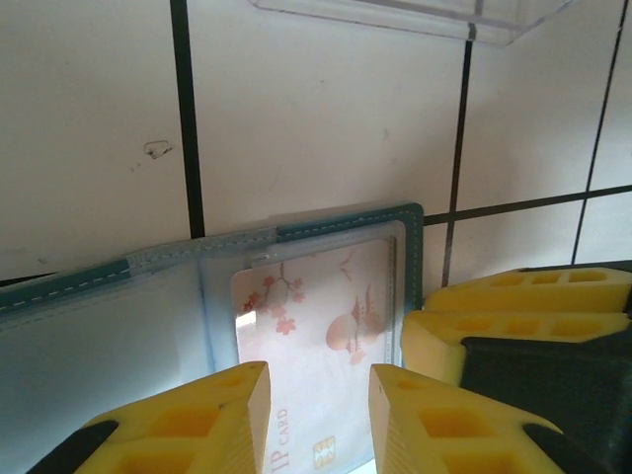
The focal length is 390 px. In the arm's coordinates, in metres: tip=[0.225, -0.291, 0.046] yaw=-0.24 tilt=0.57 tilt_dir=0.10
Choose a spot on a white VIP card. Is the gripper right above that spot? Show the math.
White VIP card: at (314, 313)
Where the gripper would land: (266, 327)
Offset right in the image ≈ 0.016 m
Offset up in the image ≈ 0.000 m
Image right, in the arm's axes = (cos(yaw), sin(yaw)) = (cos(-0.24), sin(-0.24)) = (0.971, -0.238)
Image up, in the arm's axes = (-sin(yaw), cos(yaw)) = (0.238, 0.971)
Move = offset right × image right + offset up × image up = 0.016 × (0.971, -0.238) + 0.000 × (0.238, 0.971) = (0.016, -0.004) m
New position = tip + move = (0.225, -0.291) + (0.016, -0.004) = (0.241, -0.295) m
Distance to move = √(0.016² + (-0.004)²) = 0.016 m
Lined up (within 0.02 m)? 0.016 < 0.02, so yes
